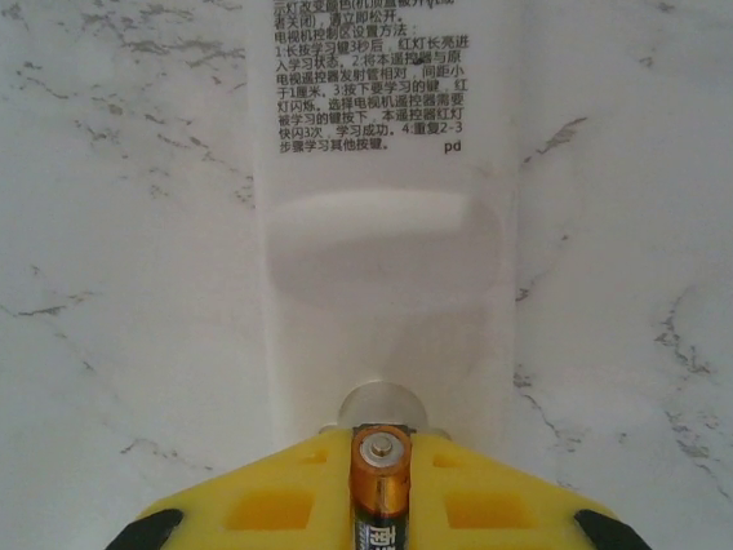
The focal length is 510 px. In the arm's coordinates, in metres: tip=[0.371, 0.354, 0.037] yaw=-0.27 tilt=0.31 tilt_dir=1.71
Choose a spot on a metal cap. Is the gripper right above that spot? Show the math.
Metal cap: pixel (381, 448)
Going straight down, the gripper lands at: (381, 461)
Gap right in the image ≈ 0.002 m
Gap up in the image ≈ 0.007 m
Image right, in the arm's axes = (cos(yaw), sin(yaw)) = (cos(-0.27), sin(-0.27)) = (0.964, -0.267)
Image up, in the arm's axes = (-sin(yaw), cos(yaw)) = (0.267, 0.964)
Move = gap right · image right + gap up · image up = 0.002 · (0.964, -0.267) + 0.007 · (0.267, 0.964) = (0.004, 0.006) m
New position = tip + move = (0.371, 0.354) + (0.004, 0.006) = (0.375, 0.360) m
Length of the move = √(0.004² + 0.006²) = 0.007 m
Lined up (within 0.02 m)? 0.007 < 0.02, so yes
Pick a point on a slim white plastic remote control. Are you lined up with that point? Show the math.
Slim white plastic remote control: pixel (385, 145)
Going straight down, the gripper lands at: (381, 461)
Gap right in the image ≈ 0.001 m
Gap up in the image ≈ 0.056 m
Image right, in the arm's axes = (cos(yaw), sin(yaw)) = (cos(-0.27), sin(-0.27)) = (0.964, -0.267)
Image up, in the arm's axes = (-sin(yaw), cos(yaw)) = (0.267, 0.964)
Move = gap right · image right + gap up · image up = 0.001 · (0.964, -0.267) + 0.056 · (0.267, 0.964) = (0.016, 0.054) m
New position = tip + move = (0.371, 0.354) + (0.016, 0.054) = (0.387, 0.408) m
Length of the move = √(0.016² + 0.054²) = 0.056 m
Lined up (within 0.02 m)? 0.056 ≥ 0.02, so no
